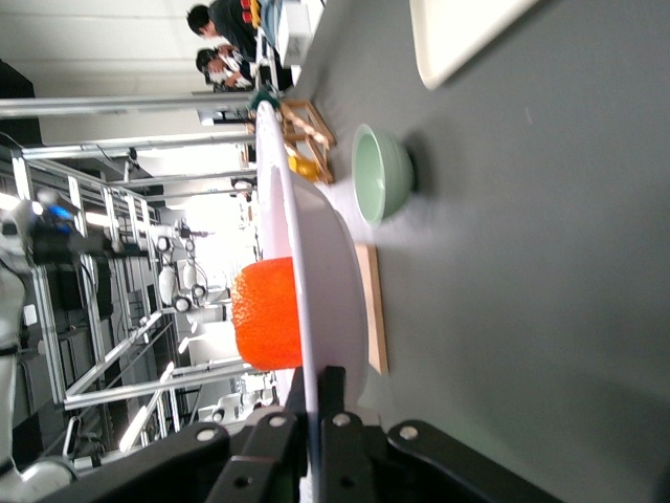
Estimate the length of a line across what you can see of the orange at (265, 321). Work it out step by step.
Physical span: about 5.4 cm
Opposite edges: (259, 262), (270, 370)
Span in the image = sqrt((270 - 259)^2 + (370 - 262)^2) = 109 px
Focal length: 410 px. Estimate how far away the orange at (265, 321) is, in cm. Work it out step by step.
Depth = focal length * physical span / span in the image = 410 * 5.4 / 109 = 20.3 cm
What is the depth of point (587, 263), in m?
0.282
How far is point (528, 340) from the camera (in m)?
0.352
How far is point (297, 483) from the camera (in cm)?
12.0
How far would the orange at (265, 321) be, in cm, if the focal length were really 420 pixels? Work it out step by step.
Depth = focal length * physical span / span in the image = 420 * 5.4 / 109 = 20.8 cm
